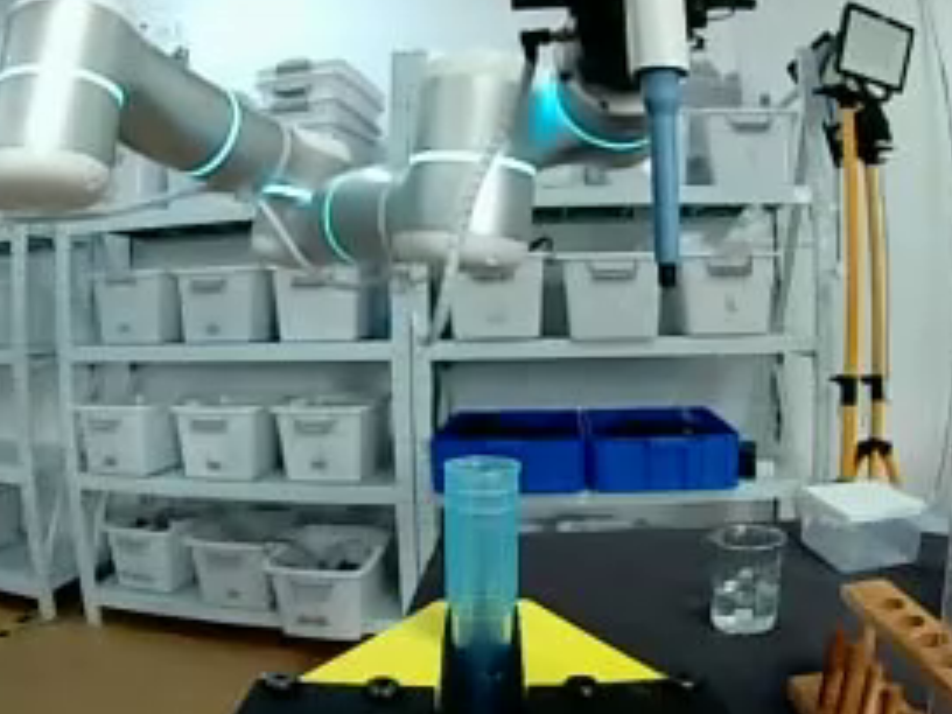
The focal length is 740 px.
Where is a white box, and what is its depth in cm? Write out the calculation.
Position in the image: (327, 432)
Opposite edges: (281, 439), (379, 439)
Apparent size = 379 - 281 = 98 px
Physical size ~ 29.6 cm
Depth = focal length * physical size / apparent size = 740 * 29.6 / 98 = 223.5 cm
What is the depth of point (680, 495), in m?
1.941
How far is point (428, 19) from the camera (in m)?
2.568
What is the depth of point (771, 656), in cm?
52.3
